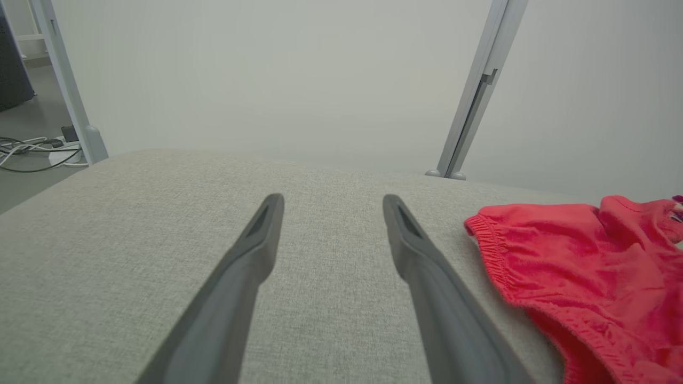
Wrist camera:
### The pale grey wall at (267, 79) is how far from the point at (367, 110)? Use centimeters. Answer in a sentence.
That's roughly 25.2 cm.

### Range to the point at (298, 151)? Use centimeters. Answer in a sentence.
The camera is 71.0 cm from the point at (298, 151).

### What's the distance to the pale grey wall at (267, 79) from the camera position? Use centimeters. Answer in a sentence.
It's 61.9 cm away.

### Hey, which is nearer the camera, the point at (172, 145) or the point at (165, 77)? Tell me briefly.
Looks like the point at (165, 77).

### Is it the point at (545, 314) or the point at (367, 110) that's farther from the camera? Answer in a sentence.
That's the point at (367, 110).

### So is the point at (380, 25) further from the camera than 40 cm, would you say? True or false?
True

